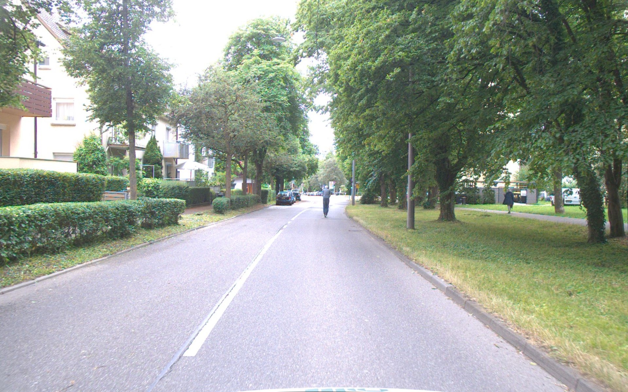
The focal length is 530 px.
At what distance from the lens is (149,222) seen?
17236 millimetres

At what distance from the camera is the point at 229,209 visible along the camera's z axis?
3379cm

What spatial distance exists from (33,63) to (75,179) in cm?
1152

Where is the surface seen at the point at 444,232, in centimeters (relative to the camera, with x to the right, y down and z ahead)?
(451, 135, 1896)

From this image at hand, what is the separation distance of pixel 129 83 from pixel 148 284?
8.64m

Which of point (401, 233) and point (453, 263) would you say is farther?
point (401, 233)

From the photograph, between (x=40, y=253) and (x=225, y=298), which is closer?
(x=225, y=298)

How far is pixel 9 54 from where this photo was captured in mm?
7654

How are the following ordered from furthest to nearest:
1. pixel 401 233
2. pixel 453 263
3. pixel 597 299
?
1. pixel 401 233
2. pixel 453 263
3. pixel 597 299

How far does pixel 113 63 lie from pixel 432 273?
12067 millimetres

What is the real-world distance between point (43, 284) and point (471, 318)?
652 centimetres

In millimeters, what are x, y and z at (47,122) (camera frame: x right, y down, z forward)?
(-14746, -3639, 28707)

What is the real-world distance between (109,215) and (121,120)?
5.89 metres

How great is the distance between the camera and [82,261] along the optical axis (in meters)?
10.5

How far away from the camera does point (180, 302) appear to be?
720 cm

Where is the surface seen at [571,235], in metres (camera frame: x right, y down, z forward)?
(9.00, 1.44, 18.84)

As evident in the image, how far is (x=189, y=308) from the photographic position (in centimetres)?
682

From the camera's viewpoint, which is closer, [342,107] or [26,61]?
[26,61]

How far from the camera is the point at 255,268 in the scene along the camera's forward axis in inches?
414

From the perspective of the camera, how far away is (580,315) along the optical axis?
6.19m

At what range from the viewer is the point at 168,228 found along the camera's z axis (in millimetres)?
18512

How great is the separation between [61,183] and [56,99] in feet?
43.9

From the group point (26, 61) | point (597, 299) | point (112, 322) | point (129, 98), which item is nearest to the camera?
point (112, 322)
